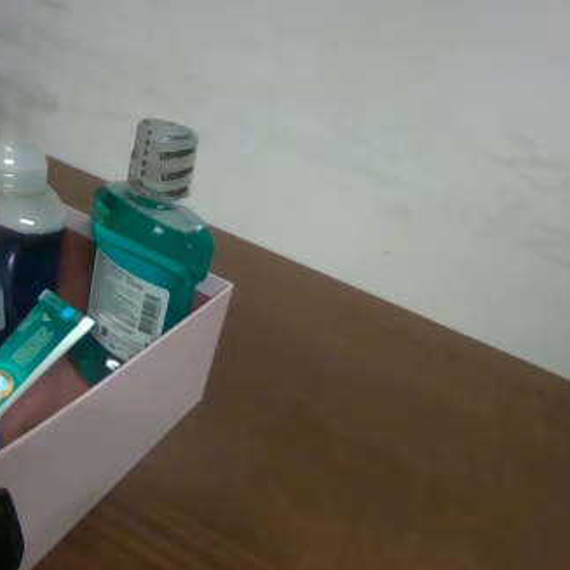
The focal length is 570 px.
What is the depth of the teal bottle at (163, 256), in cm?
32.7
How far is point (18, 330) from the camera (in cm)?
31.1
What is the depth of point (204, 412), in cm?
38.5
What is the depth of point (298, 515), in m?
0.331
